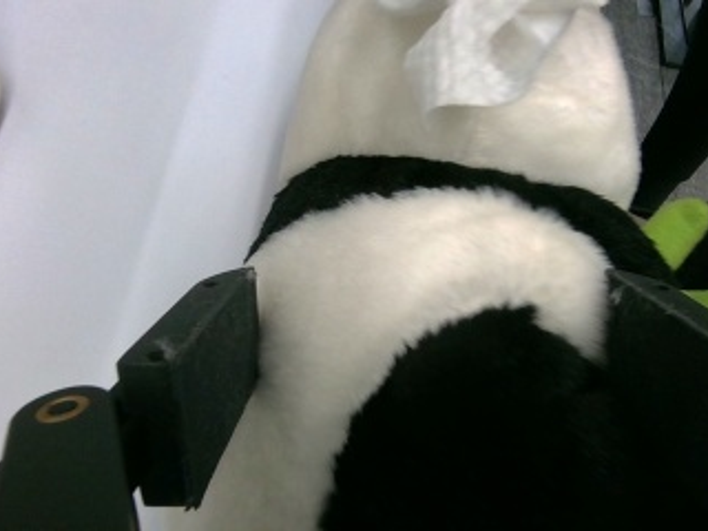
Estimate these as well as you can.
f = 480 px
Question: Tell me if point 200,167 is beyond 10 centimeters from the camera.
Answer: yep

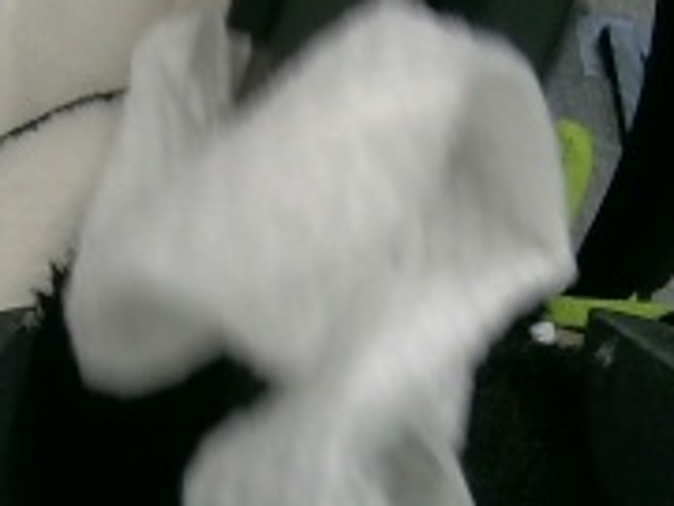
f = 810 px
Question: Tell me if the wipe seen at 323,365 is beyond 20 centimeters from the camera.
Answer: nope

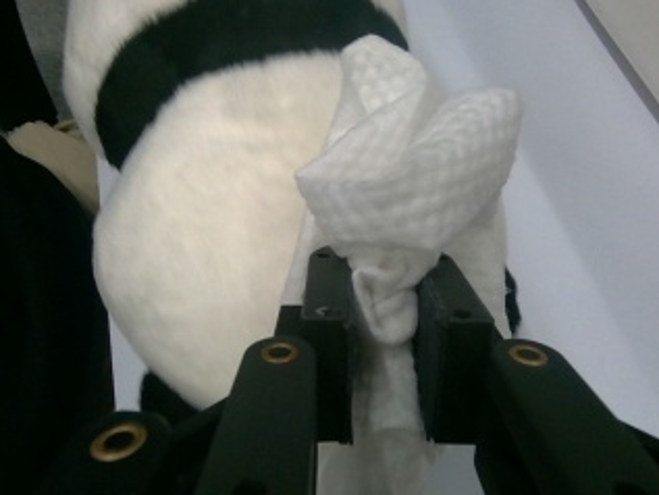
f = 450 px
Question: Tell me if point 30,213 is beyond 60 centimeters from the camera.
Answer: nope

